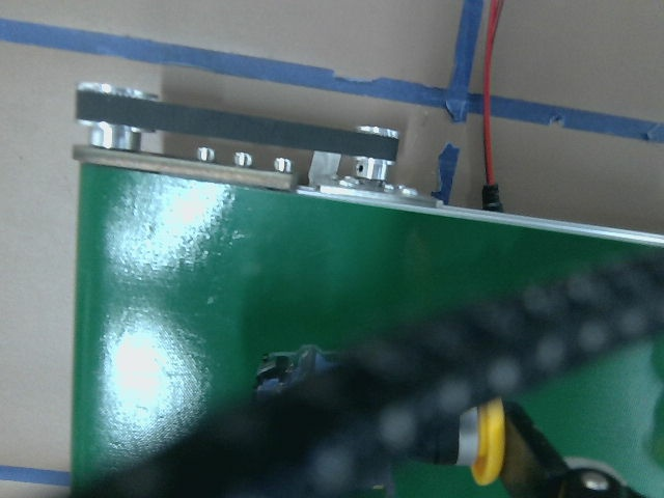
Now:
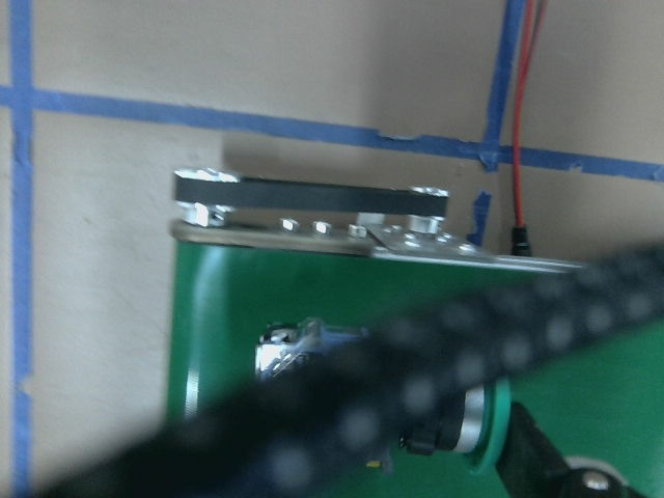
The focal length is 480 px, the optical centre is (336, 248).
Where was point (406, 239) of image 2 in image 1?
[343, 180]
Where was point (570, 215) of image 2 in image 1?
[549, 175]
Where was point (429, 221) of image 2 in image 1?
[378, 166]
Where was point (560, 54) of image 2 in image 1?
out of view
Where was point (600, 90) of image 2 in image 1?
[585, 34]
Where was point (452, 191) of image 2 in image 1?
[415, 141]
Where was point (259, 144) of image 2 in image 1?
[202, 81]
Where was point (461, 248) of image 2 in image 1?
[403, 191]
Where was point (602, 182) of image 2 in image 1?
[586, 139]
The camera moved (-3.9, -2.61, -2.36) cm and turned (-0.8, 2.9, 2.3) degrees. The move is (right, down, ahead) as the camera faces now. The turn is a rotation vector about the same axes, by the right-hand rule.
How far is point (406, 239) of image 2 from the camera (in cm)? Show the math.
In image 1: (343, 180)
Lens distortion: small
With the camera's turn undone = (343, 180) rotated by (0.8, -2.9, -2.3) degrees = (316, 173)
Disparity in x = 316 - 406 = -90 px
Pixels from centre = 316 - 336 = -20 px
Depth = (focal length * move right - pixels from centre * move ahead) / disparity = (480 * (-3.9) - (-20) * (-2.36)) / (-90) = (-1872 - 47.2) / (-90) = -1919.2 / (-90) = 21.3 cm
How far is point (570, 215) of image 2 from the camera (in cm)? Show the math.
In image 1: (549, 175)
Lens distortion: small
With the camera's turn undone = (549, 175) rotated by (0.8, -2.9, -2.3) degrees = (518, 162)
Disparity in y = 162 - 215 = -53 px
Pixels from centre = 162 - 248 = -86 px
Depth = (focal length * move down - pixels from centre * move ahead) / disparity = (480 * (-2.61) - (-86) * (-2.36)) / (-53) = (-1252.8 - 202.96) / (-53) = -1455.76 / (-53) = 27.5 cm
